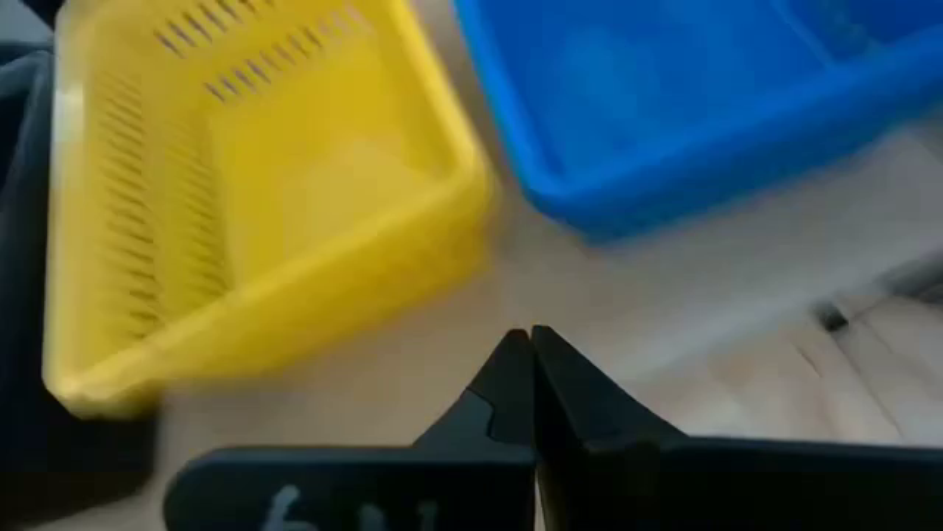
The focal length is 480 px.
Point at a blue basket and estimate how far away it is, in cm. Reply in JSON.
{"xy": [672, 102], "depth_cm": 16.2}
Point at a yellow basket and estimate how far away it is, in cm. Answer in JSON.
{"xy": [273, 191], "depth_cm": 19.3}
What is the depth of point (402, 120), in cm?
18.8
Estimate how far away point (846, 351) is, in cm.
25.3
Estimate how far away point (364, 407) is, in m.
0.159
